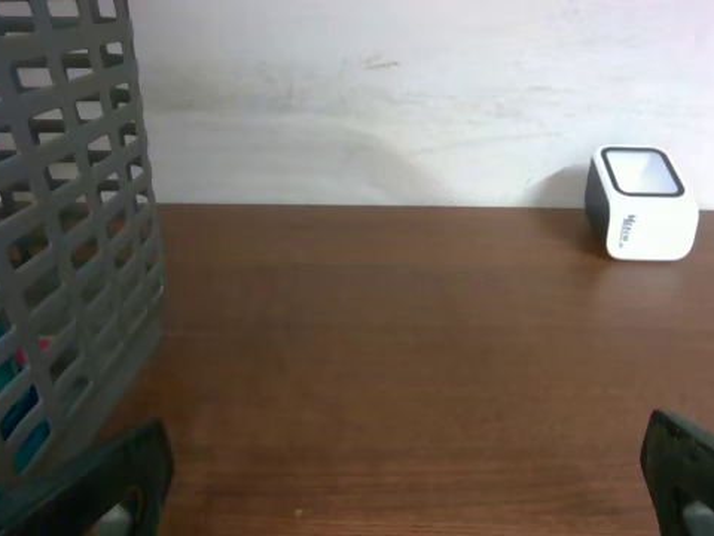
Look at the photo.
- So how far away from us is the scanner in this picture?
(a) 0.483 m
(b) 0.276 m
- (a) 0.483 m
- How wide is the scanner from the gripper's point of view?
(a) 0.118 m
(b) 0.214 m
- (a) 0.118 m
